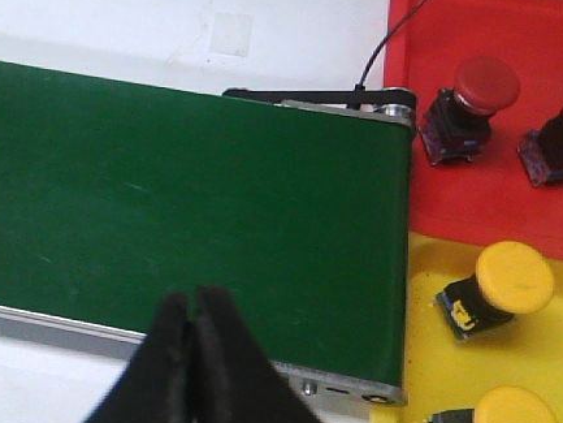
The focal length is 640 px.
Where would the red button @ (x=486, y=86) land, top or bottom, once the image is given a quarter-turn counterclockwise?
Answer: top
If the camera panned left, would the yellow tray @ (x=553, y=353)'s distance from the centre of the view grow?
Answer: yes
